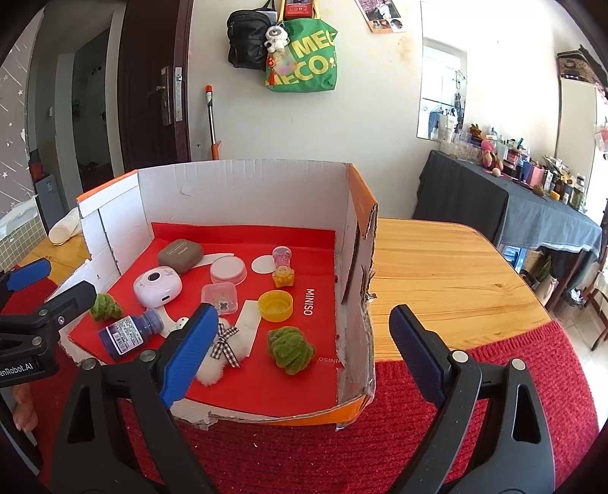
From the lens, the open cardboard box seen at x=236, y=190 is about 0.28 metres away.
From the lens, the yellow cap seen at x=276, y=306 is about 0.21 metres away.
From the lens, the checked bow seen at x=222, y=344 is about 0.17 metres away.
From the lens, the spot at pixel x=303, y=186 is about 0.27 metres away.
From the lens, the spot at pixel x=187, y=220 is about 0.31 metres away.
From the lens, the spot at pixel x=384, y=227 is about 0.36 metres away.
